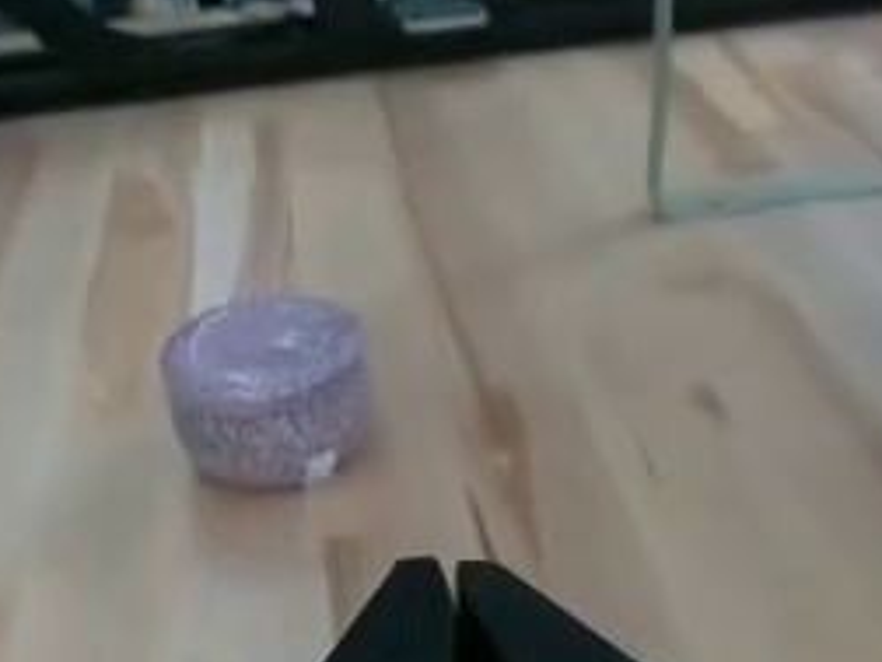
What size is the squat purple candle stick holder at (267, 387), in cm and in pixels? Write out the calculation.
Real span ≈ 6.1 cm
Edges: (165, 397), (367, 385)
Span in the image = √((367 − 165)² + (397 − 385)²) = 202 px
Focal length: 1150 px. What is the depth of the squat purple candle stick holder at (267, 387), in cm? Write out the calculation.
Depth = focal length × real span ÷ span in the image = 1150 × 6.1 ÷ 202 = 34.7 cm
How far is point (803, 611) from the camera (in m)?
0.290
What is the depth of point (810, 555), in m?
0.306
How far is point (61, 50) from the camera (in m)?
0.669
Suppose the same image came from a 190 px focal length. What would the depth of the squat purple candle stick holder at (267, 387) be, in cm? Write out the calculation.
Depth = focal length × real span ÷ span in the image = 190 × 6.1 ÷ 202 = 5.7 cm
